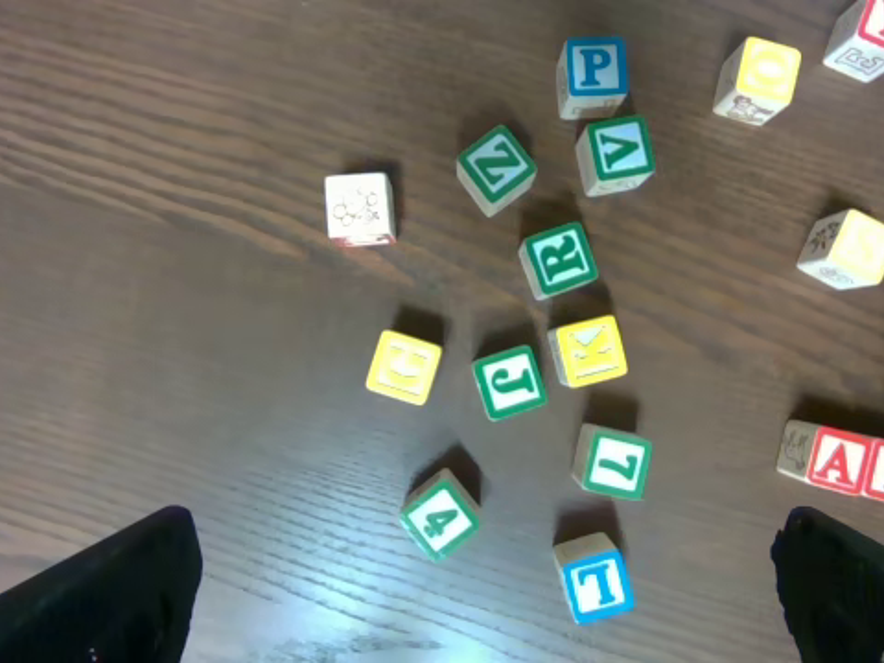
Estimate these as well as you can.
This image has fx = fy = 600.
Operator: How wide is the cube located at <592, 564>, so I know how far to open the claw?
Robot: I'd estimate 0.031 metres.
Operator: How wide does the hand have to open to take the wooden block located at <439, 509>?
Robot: I'd estimate 0.033 metres.
